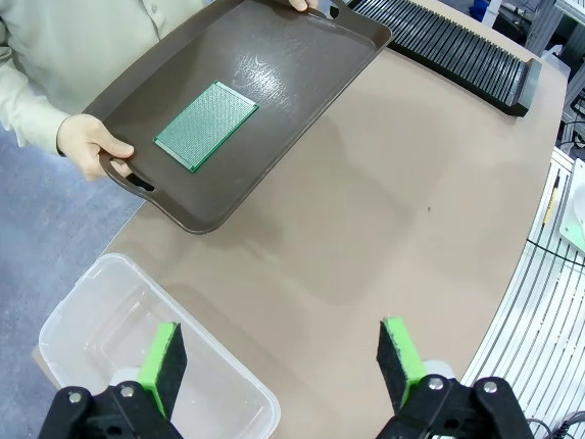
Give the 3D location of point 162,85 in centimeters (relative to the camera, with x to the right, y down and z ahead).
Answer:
(-19.3, -20.1, 50.5)

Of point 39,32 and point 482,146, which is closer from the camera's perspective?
point 39,32

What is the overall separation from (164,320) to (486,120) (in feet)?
2.259

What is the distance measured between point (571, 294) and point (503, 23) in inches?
77.28

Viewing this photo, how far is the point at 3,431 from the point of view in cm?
113.5

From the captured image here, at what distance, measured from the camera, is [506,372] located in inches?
24.04

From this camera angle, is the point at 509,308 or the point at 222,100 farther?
the point at 509,308

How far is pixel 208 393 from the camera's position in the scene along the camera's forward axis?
1.611ft

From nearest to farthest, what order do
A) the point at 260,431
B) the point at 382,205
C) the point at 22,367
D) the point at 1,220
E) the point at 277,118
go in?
the point at 260,431 < the point at 277,118 < the point at 382,205 < the point at 22,367 < the point at 1,220

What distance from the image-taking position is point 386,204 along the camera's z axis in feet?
1.939

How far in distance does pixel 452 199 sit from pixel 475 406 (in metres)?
0.556

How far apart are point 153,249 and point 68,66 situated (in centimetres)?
33.9

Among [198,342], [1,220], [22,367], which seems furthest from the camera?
[1,220]

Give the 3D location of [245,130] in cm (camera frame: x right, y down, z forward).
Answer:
(-6.0, -11.5, 46.3)

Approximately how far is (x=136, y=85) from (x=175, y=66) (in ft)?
0.217

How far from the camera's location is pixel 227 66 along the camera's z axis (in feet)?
1.660

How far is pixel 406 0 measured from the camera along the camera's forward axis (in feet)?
2.508

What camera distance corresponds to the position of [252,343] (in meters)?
0.517

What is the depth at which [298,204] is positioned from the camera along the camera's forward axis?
59.3cm

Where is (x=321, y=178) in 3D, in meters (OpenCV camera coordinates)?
(0.047, -0.068, 0.609)

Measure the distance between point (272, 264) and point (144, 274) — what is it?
0.192m

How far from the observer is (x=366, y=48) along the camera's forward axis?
499mm

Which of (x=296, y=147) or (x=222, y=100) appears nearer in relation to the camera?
(x=222, y=100)
